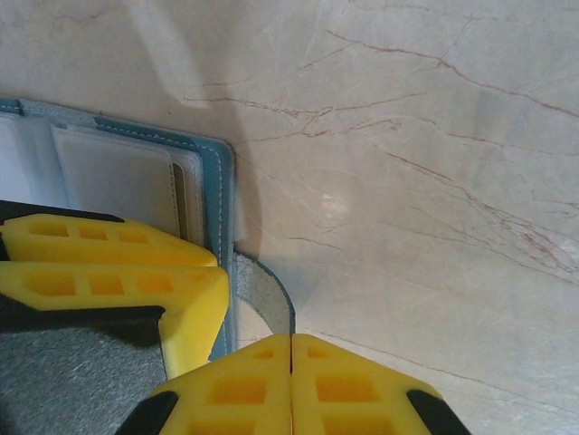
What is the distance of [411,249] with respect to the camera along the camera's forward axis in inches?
4.00

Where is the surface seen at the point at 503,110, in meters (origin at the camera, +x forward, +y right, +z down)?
(0.078, 0.048, -0.024)

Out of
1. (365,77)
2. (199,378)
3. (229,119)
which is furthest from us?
(229,119)

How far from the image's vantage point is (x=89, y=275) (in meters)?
0.09

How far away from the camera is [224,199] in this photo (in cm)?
12.0

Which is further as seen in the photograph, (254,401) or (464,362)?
(464,362)

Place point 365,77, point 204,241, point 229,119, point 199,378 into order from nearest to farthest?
point 199,378
point 365,77
point 229,119
point 204,241

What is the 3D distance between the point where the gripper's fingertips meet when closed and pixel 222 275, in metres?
0.04

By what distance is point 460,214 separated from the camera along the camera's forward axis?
0.09 metres

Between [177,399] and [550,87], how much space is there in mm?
94

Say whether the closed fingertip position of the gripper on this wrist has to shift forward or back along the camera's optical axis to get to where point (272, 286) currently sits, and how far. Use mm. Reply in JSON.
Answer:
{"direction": "forward", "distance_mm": 36}

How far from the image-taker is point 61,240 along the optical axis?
100 mm

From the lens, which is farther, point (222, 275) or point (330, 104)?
point (222, 275)

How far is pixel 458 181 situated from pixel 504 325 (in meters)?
0.04

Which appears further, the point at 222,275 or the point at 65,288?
the point at 222,275

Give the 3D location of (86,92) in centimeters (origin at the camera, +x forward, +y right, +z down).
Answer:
(13.1, -7.4, -4.7)

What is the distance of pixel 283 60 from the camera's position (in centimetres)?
9.4

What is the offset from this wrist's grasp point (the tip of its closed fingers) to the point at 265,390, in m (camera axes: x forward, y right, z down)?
(-0.027, -0.005, -0.003)

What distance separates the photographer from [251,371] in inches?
2.77

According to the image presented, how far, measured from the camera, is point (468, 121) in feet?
0.27

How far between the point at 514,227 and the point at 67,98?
0.16 metres

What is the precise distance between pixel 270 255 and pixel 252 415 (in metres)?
0.07

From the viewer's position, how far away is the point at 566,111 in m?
0.07

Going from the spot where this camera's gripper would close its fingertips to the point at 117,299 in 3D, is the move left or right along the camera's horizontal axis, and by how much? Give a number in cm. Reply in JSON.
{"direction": "left", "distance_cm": 4.1}

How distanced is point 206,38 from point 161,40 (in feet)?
0.06

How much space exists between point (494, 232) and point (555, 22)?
47mm

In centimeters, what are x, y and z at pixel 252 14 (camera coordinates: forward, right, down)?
(9.3, -0.8, -5.3)
